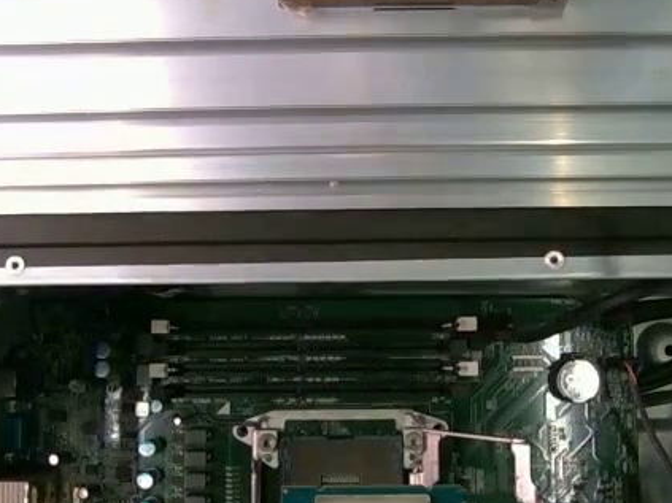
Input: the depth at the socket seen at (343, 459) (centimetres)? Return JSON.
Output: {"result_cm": 29.1}
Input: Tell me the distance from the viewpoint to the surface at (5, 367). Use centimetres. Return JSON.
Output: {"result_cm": 28.5}
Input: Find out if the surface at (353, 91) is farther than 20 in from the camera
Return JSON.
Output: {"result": false}
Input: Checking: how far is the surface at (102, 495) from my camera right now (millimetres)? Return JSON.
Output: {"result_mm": 294}
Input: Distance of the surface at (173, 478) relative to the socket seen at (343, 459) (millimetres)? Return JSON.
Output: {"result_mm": 82}
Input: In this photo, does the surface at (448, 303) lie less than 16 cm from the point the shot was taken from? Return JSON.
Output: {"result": false}
